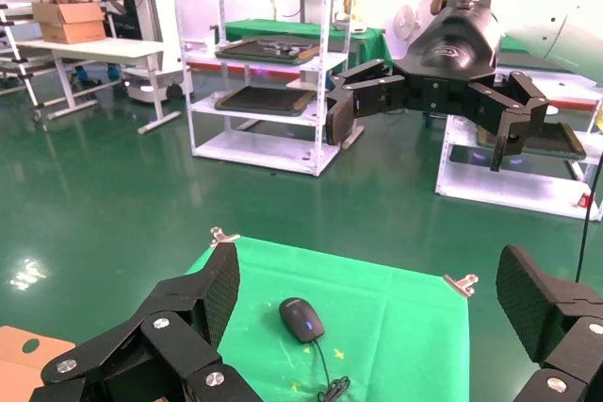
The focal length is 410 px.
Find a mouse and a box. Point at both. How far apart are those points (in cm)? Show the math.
Mouse: at (299, 315), depth ~ 72.8 cm
Box: at (71, 21), depth ~ 275.2 cm
Offset across the image ~ 237.6 cm
Depth offset = 275.2 - 72.8 = 202.4 cm
Straight-line distance = sqrt(offset across the image**2 + depth offset**2) = sqrt(237.6**2 + 202.4**2) = 312.1 cm
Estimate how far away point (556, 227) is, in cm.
226.3
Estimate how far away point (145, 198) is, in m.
2.357
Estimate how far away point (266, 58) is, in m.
2.255
